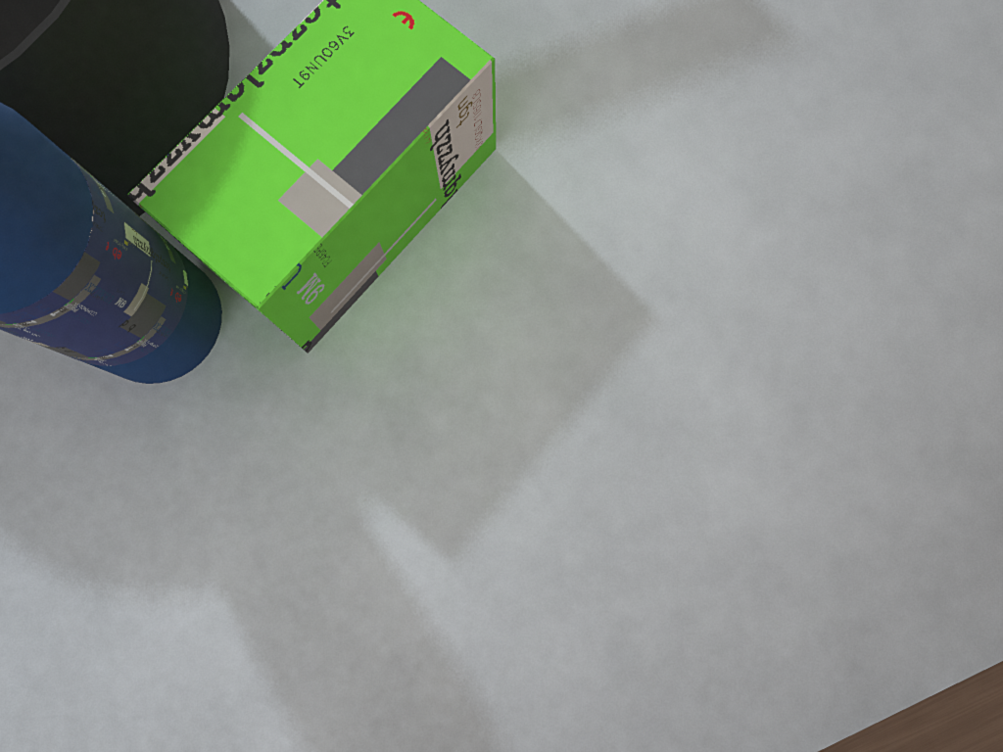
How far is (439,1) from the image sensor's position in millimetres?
387

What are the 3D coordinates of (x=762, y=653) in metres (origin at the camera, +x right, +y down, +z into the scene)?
(0.110, 0.117, 0.329)

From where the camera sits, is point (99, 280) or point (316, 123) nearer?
point (99, 280)

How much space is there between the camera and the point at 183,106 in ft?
1.118

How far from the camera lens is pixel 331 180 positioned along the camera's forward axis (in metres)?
0.289

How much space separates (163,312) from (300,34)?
0.119 m

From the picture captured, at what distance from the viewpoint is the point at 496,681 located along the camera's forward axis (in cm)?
32.7

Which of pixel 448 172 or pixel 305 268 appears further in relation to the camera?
pixel 448 172

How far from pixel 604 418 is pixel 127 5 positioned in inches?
9.66

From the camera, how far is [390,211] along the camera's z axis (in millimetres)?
318

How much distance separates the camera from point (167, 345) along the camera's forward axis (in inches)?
12.47

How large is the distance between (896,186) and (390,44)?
9.52 inches

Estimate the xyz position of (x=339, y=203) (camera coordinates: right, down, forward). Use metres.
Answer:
(-0.060, -0.063, 0.288)

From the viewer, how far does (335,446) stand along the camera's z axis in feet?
1.133

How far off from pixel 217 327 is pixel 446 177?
0.122m

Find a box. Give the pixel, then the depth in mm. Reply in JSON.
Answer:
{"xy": [329, 159], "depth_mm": 291}

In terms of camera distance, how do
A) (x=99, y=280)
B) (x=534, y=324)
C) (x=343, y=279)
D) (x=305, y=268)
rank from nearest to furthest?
(x=99, y=280)
(x=305, y=268)
(x=343, y=279)
(x=534, y=324)

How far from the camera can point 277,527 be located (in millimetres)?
338
